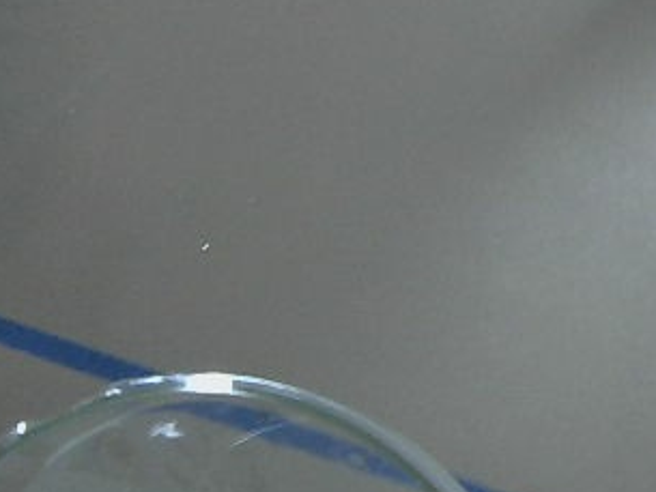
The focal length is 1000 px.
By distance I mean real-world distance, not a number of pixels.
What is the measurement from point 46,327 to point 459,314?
175mm

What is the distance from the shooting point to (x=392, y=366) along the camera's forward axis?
44.6 cm

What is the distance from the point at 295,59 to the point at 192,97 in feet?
0.17

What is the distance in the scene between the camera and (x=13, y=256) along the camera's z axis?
42.6cm

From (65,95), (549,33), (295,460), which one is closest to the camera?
(295,460)

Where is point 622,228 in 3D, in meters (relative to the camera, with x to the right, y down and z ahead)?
(0.148, -0.008, 0.489)

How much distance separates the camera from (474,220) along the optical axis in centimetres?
47.3

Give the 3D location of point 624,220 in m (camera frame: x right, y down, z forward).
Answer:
(0.149, -0.013, 0.491)

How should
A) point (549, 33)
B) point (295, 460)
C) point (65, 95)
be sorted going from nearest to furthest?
1. point (295, 460)
2. point (65, 95)
3. point (549, 33)

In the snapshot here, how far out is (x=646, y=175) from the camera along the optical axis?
1.642 feet

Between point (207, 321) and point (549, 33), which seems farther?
point (549, 33)

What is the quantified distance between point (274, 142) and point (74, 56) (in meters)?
0.09

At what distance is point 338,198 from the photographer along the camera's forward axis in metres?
0.46

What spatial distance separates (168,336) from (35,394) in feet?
0.18

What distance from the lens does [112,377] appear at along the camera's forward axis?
0.42m

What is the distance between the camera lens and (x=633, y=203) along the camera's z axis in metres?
0.49

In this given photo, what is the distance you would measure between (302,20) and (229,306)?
0.471 ft

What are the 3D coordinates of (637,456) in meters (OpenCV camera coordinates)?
(0.145, 0.100, 0.460)

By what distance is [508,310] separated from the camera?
0.47 metres

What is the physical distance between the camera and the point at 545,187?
0.49m

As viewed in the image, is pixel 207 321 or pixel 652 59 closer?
pixel 207 321

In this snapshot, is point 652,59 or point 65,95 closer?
point 65,95

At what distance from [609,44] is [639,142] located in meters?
0.06
